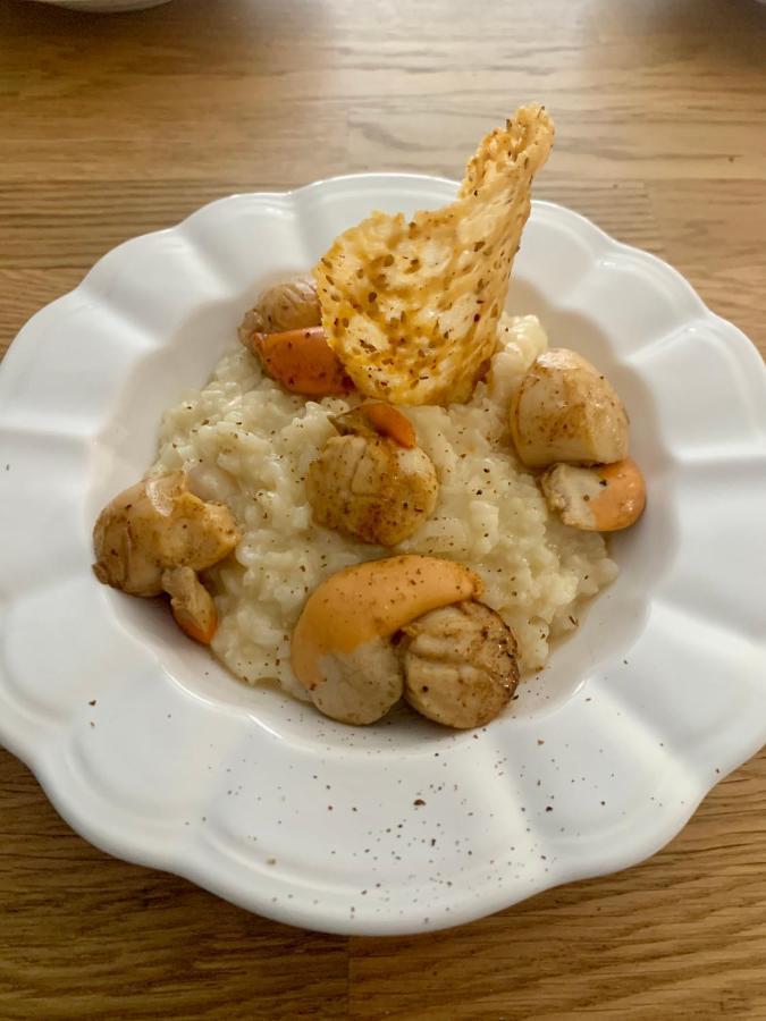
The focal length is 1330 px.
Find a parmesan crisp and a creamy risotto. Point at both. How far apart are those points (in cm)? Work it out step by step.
Parmesan crisp: at (434, 277), depth ≈ 37.3 cm
Creamy risotto: at (299, 555), depth ≈ 38.7 cm
Gap in the image plane ≈ 8.8 cm
Depth gap = 38.7 - 37.3 = 1.4 cm
Distance = √(gap in the image plane² + depth gap²) = √(8.8² + 1.4²) = 8.9 cm
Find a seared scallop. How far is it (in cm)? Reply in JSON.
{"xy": [368, 631], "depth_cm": 35.8}
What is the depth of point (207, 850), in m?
0.323
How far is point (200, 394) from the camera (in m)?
0.435
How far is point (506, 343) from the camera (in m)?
0.427
